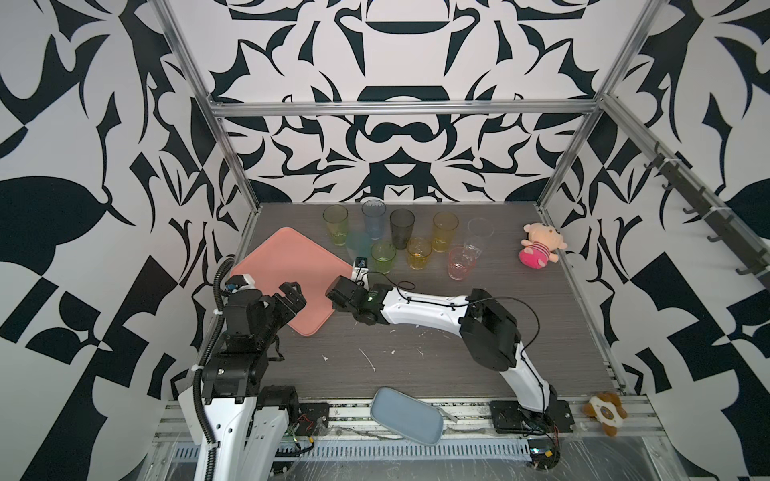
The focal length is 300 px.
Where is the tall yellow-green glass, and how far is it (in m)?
(335, 216), 1.015 m
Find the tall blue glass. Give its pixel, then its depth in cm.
(373, 210), 106.6 cm
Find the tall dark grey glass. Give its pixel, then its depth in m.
(402, 221), 1.022 m
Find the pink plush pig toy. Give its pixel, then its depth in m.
(543, 242), 1.040 m
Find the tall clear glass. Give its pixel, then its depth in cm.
(479, 229), 98.3 cm
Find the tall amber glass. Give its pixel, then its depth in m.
(445, 222), 1.005 m
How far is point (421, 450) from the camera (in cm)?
71.6
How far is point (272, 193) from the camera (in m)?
1.243
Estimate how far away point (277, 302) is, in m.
0.632
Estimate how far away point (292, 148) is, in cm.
109.7
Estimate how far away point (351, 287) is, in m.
0.692
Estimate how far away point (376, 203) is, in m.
1.069
